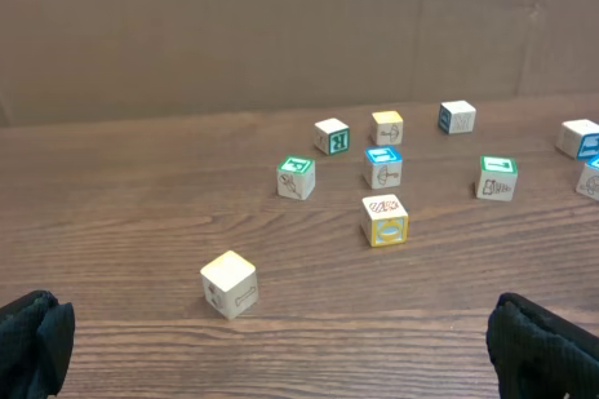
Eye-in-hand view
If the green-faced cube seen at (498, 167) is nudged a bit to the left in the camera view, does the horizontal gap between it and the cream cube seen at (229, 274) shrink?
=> Yes.
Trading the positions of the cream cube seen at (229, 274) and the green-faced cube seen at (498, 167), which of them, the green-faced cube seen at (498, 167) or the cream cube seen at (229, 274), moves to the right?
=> The cream cube.
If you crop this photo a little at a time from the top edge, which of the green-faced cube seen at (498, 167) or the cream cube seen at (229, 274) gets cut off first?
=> The green-faced cube.
